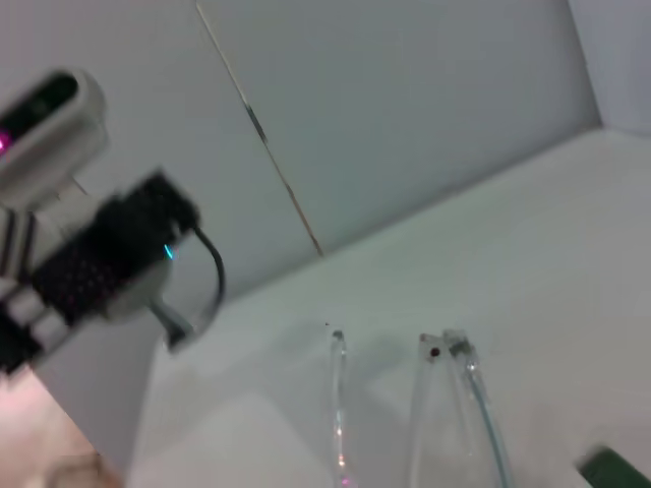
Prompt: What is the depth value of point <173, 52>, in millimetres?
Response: 629 mm

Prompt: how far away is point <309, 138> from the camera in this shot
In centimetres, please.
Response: 69.1 cm

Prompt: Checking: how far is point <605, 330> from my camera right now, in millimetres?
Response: 433 mm

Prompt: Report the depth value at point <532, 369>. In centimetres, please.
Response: 42.7 cm

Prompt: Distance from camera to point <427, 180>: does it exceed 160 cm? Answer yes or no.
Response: no

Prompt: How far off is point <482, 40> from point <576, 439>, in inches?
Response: 18.4 in

